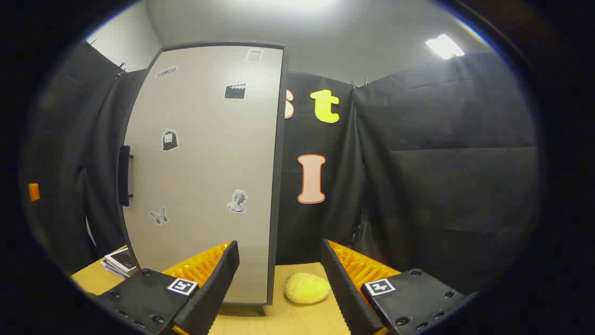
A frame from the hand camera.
the spot at pixel <259, 161> z distance from camera - 34 cm.
measured depth of the spot at pixel <291, 197> - 104 cm.
measured distance the spot at pixel <419, 204> to the spot at pixel <271, 161> - 52 cm.
the spot at pixel <302, 57> depth - 98 cm.
depth reading for the spot at pixel <271, 161> - 35 cm.
spatial distance the spot at pixel <300, 217> to the spot at pixel <135, 164> - 96 cm.
the spot at pixel <300, 217> camera distance - 105 cm.
